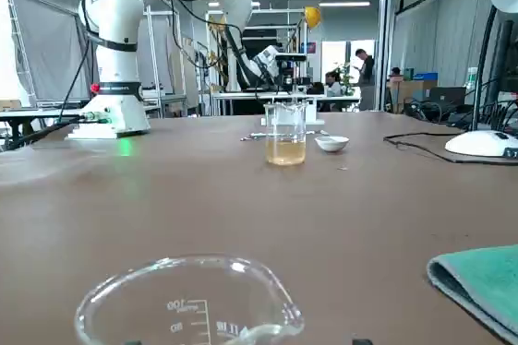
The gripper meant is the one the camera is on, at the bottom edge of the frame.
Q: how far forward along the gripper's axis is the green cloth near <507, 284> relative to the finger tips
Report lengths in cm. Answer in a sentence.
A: Along where the gripper points, the separation between its tips and the green cloth near <507, 284> is 6.5 cm.
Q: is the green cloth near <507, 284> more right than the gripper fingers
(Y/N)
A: Y
